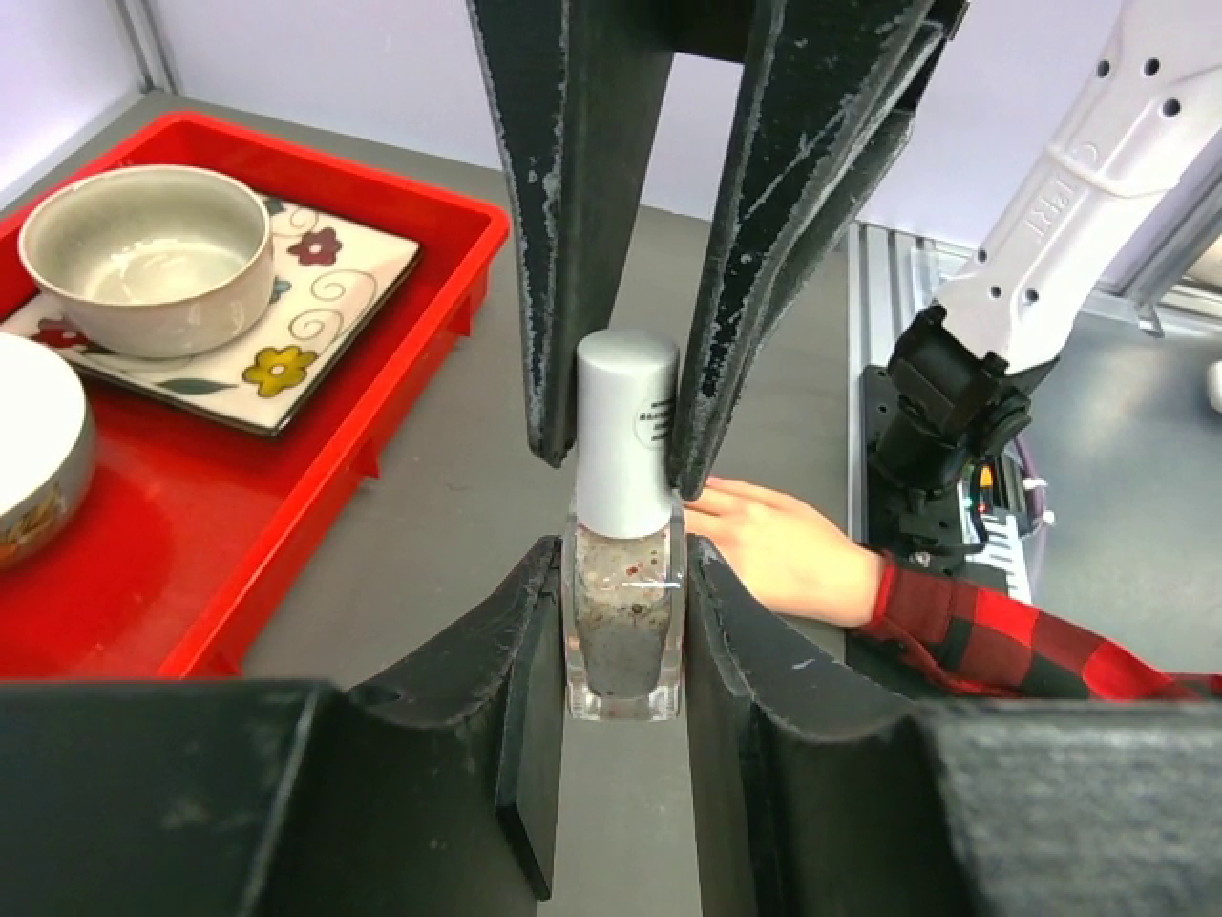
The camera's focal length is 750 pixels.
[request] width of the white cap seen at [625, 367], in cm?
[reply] 1.4cm
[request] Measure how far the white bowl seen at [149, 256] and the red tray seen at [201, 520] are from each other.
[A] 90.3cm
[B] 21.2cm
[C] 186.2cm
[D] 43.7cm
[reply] [B] 21.2cm
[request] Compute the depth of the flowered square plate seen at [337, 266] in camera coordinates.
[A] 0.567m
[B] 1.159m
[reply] [A] 0.567m
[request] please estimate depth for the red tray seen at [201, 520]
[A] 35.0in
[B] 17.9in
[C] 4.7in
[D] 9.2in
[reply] [B] 17.9in
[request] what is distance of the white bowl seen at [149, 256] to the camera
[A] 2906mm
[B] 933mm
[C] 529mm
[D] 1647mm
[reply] [C] 529mm
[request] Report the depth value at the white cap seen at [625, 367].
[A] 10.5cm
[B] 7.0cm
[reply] [A] 10.5cm
